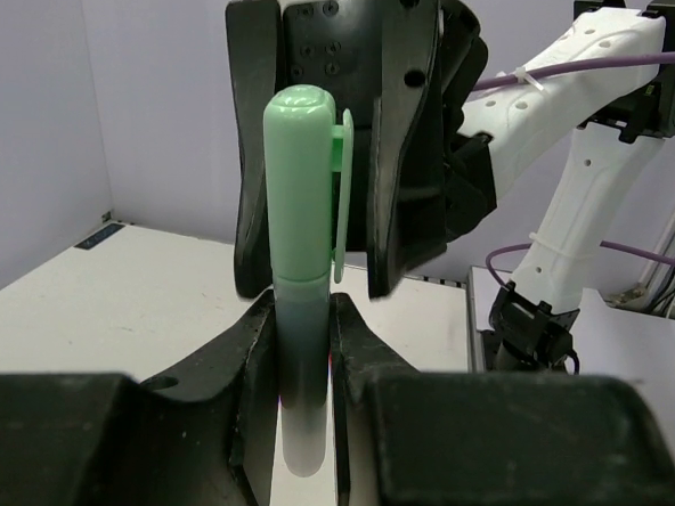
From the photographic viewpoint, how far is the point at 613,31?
13.20 inches

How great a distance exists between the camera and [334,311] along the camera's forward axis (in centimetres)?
12.3

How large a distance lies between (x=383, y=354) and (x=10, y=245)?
0.822 metres

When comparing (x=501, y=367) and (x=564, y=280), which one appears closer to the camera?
(x=564, y=280)

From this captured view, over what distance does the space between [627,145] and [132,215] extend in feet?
2.879

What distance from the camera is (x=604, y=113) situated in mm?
412

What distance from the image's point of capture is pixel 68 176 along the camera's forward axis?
803mm

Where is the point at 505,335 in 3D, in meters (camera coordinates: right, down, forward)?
(0.197, 0.097, 0.529)

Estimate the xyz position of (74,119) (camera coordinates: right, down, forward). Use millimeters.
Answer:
(-477, -243, 790)

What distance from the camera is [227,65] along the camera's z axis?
0.757 meters

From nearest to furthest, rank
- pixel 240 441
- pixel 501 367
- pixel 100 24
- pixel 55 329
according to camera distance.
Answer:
pixel 240 441 → pixel 501 367 → pixel 55 329 → pixel 100 24

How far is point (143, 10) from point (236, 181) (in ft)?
1.073

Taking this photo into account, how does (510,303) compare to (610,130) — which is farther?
(510,303)

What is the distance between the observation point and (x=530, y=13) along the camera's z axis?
0.641m

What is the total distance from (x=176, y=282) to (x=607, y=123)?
2.038 ft

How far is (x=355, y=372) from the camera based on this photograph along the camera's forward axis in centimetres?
8.2

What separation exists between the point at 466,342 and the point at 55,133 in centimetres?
76.5

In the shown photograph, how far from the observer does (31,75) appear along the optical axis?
27.03 inches

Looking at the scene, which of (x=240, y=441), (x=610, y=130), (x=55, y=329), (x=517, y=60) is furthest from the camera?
(x=517, y=60)

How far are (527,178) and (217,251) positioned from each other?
55.6 cm

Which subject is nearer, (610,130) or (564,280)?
(610,130)

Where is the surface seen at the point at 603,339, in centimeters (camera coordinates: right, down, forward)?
(41.0, 13.3, 69.7)

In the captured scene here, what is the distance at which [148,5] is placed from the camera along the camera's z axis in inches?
28.98
